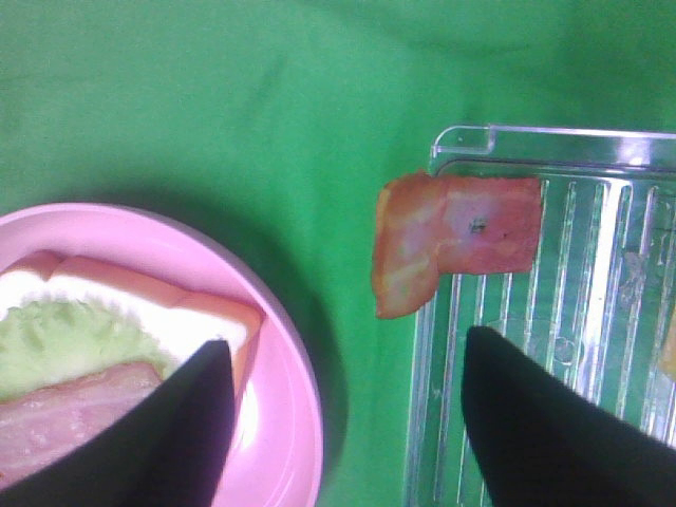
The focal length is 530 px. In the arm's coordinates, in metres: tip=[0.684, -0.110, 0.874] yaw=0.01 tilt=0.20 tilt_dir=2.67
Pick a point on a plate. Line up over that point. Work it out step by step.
Plate: pixel (273, 465)
Going straight down, the gripper lands at: (380, 227)
Error right in the picture: about -0.048 m
Error up in the picture: about -0.122 m
Picture right, in the arm's axes = (cos(yaw), sin(yaw)) = (cos(0.01), sin(0.01)) = (1.000, 0.010)
Picture up, in the arm's axes = (-sin(yaw), cos(yaw)) = (-0.010, 1.000)
Move = error right * picture right + error up * picture up = -0.048 * (1.000, 0.010) + (-0.122) * (-0.010, 1.000) = (-0.047, -0.122) m
Target = tip + move = (0.684, -0.110) + (-0.047, -0.122) = (0.637, -0.232) m
Distance to move = sqrt((-0.047)^2 + (-0.122)^2) = 0.131 m
Lined up before moving (within 0.02 m)? 0.131 >= 0.02, so no
